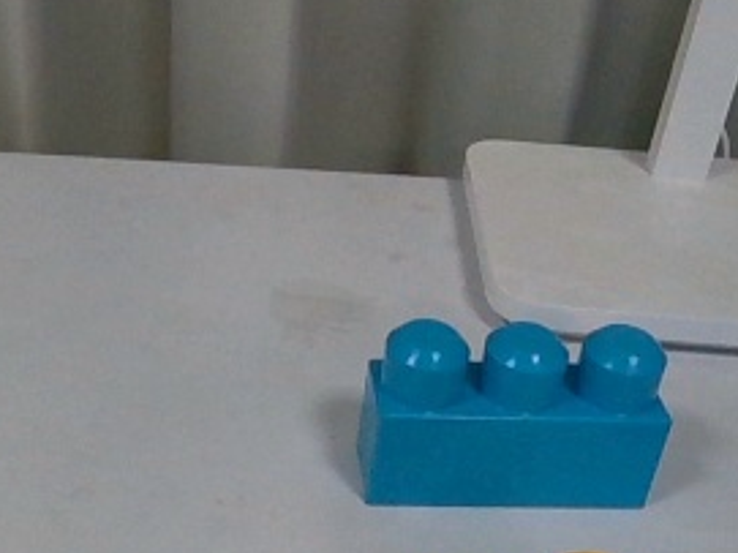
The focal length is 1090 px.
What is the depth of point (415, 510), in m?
0.368
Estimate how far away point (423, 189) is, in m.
0.580
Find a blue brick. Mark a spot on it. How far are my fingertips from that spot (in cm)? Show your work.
Where the fingertips would meet: at (379, 542), depth ≈ 10.2 cm
Blue brick: at (521, 426), depth ≈ 35.0 cm
Forward = object depth − fingertip depth = 35.0 − 10.2 = 24.8 cm
Right of the fingertips ≈ 7.1 cm
Down from the fingertips ≈ 0.8 cm
Straight-line distance = √(forward² + right² + down²) = √(24.8² + 7.1² + 0.8²) = 25.8 cm
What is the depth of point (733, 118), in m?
0.625
